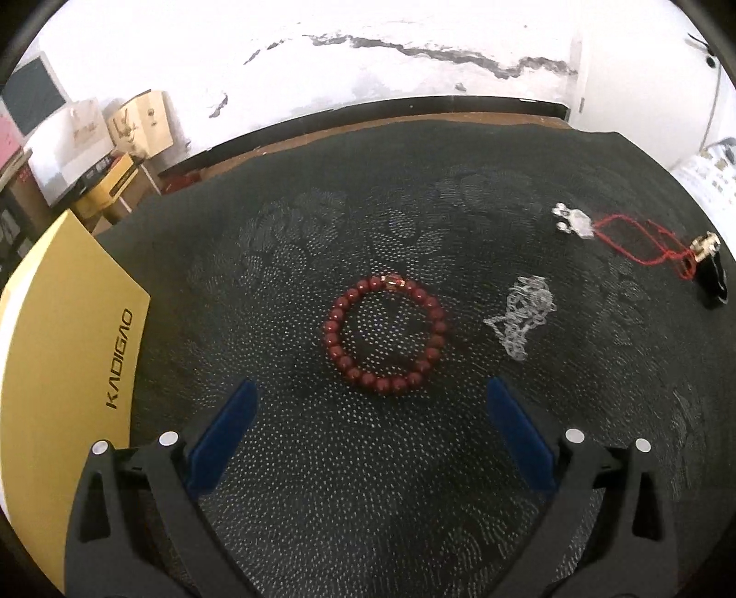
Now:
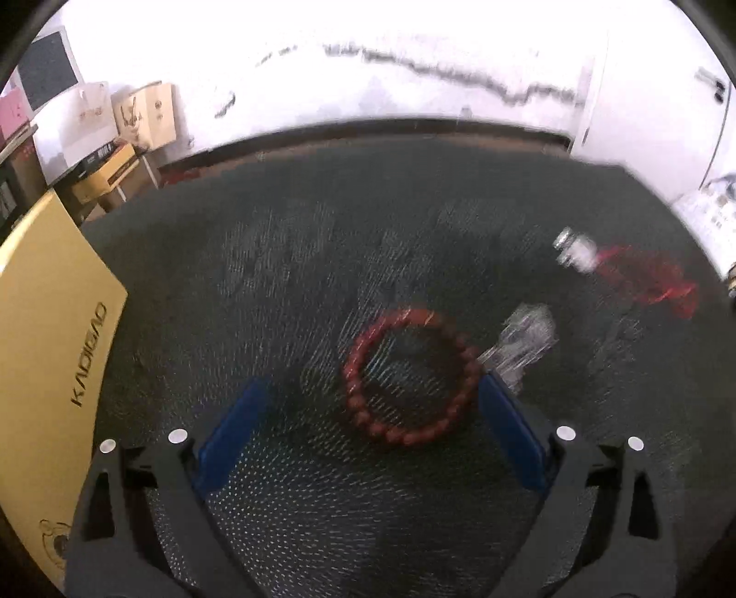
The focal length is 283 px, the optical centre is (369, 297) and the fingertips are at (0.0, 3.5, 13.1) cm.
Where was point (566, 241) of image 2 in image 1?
[564, 209]
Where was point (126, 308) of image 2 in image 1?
[150, 312]
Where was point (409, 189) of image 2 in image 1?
[411, 171]
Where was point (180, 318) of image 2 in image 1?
[204, 315]
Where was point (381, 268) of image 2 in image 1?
[392, 248]
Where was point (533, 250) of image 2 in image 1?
[532, 220]
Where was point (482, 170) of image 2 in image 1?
[480, 147]
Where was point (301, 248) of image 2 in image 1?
[315, 235]
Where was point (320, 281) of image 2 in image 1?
[336, 266]
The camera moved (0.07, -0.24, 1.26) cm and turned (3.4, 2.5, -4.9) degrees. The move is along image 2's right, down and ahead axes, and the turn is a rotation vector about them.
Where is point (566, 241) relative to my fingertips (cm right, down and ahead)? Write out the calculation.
In image 1: (564, 209)
Lens distortion: too large to triangulate
Estimated depth ≈ 17.8 cm
Right of the camera ≈ 15.3 cm
Down from the camera ≈ -4.3 cm
Offset = (right, down, depth) - fingertips = (15.3, -4.3, 17.8) - (0.0, 3.5, 13.1) = (15.3, -7.8, 4.7) cm
Between the fingers? no
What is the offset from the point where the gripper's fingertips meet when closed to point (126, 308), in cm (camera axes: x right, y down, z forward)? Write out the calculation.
In image 1: (150, 312)
Lens distortion: too large to triangulate
Estimated depth ≈ 16.0 cm
Right of the camera ≈ -19.1 cm
Down from the camera ≈ 0.9 cm
Offset = (right, down, depth) - fingertips = (-19.1, 0.9, 16.0) - (0.0, 3.5, 13.1) = (-19.1, -2.6, 2.9) cm
Between the fingers? no
